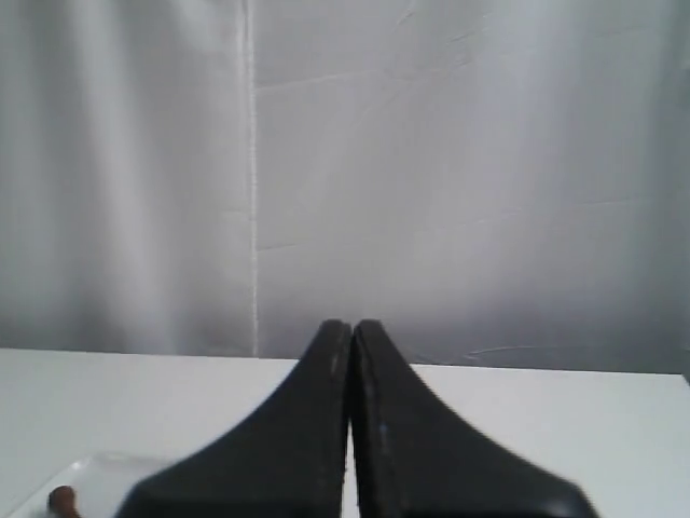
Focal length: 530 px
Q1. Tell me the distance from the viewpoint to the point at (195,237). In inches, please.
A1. Roughly 34.0 in.

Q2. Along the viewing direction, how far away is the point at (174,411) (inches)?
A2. Roughly 26.1 in.

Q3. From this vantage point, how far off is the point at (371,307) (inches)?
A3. Roughly 32.9 in.

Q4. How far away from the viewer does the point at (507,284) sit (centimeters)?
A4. Roughly 78.0 cm.

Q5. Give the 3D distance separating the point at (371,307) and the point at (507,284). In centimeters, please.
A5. Roughly 20.8 cm.

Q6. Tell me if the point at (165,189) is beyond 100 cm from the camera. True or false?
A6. False.

